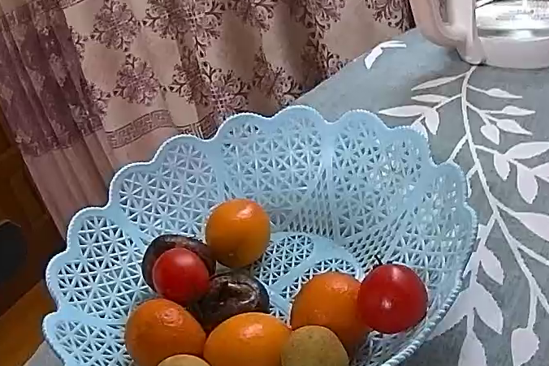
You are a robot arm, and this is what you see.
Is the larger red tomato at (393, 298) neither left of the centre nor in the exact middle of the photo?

Yes

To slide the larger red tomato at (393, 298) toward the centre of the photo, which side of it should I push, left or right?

Right

